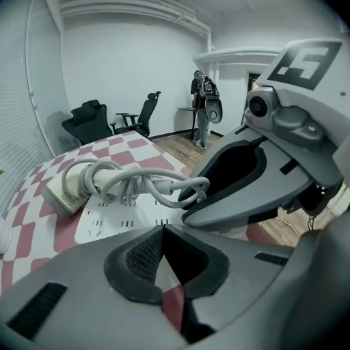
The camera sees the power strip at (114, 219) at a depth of 10.9 centimeters.
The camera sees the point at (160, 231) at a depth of 9.7 centimeters.
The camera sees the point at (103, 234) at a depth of 9.3 centimeters.
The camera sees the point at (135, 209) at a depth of 12.2 centimeters.
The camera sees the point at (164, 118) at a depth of 228.7 centimeters.
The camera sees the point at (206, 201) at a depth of 8.3 centimeters.
